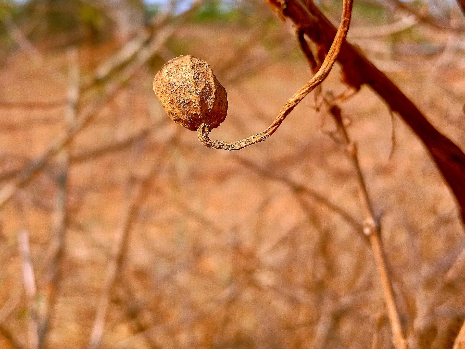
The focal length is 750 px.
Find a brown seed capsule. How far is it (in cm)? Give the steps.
Pixel: (191, 93)
Endpoints: (164, 65), (220, 124)
Size in pixels = sqrt((220 - 164)^2 + (124 - 65)^2) = 81 px
Actual size: about 1.4 cm
Distance from the camera = focal length * actual size / size in pixels = 750 * 1.4 / 81 = 13.0 cm
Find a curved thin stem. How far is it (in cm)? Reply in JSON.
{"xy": [338, 35], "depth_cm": 13.1}
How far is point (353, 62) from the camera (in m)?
0.17
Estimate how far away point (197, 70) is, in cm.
12.7
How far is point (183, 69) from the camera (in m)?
0.13
